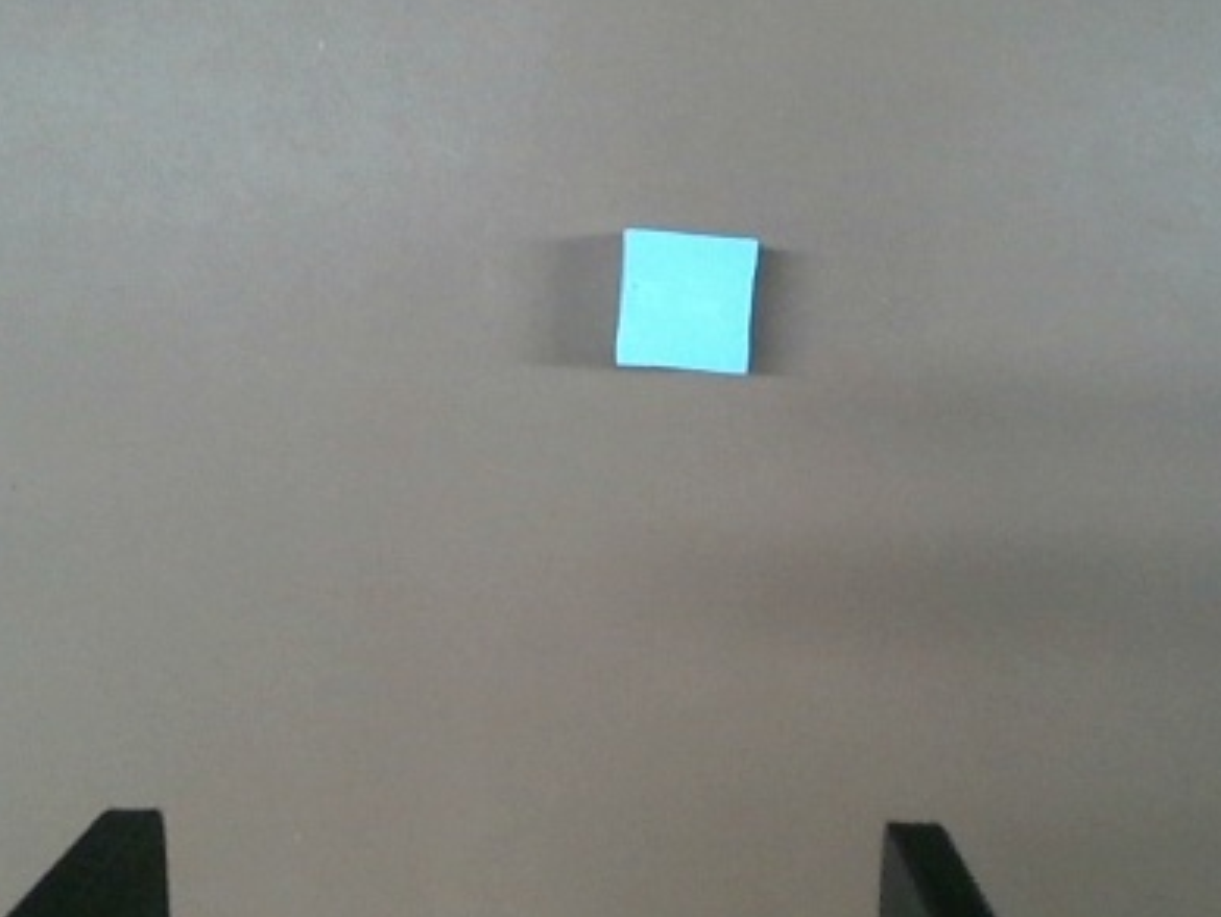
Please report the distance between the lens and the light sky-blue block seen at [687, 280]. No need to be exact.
54 centimeters

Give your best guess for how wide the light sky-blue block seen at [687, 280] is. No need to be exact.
6 centimeters

